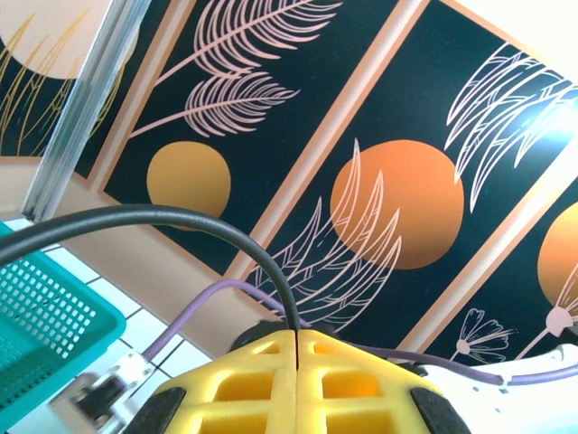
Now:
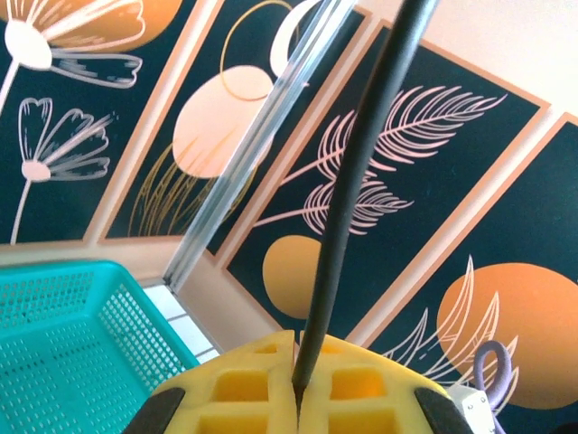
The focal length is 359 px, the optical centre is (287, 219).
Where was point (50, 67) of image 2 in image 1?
out of view
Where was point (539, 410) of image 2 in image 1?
[417, 268]
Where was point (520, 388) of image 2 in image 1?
[403, 253]
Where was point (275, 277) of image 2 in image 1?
[162, 192]
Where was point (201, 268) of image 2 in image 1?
[72, 194]
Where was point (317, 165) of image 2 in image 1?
[195, 58]
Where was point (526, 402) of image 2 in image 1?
[408, 264]
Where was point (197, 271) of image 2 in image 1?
[67, 199]
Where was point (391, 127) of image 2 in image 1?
[271, 9]
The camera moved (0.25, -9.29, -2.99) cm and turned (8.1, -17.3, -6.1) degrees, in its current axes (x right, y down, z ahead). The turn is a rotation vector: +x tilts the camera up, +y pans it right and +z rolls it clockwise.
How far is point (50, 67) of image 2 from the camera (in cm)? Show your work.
Match in image 1: out of view, so can't triangulate
Depth by eye ≈ 42.7 cm
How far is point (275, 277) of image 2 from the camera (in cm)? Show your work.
Match in image 1: (162, 192)
Lens distortion: small
Without the rotation = (162, 192) rotated by (-8.1, 17.3, 6.1) degrees = (276, 236)
Shift in y = 236 - 277 = -41 px
Pixels from centre = 236 - 219 = 17 px
Depth = (focal length × move down - pixels from centre × move ahead) / shift = (359 × (-9.29) - 17 × (-2.99)) / (-41) = (-3335.11 - (-50.83)) / (-41) = -3284.28 / (-41) = 80.1 cm
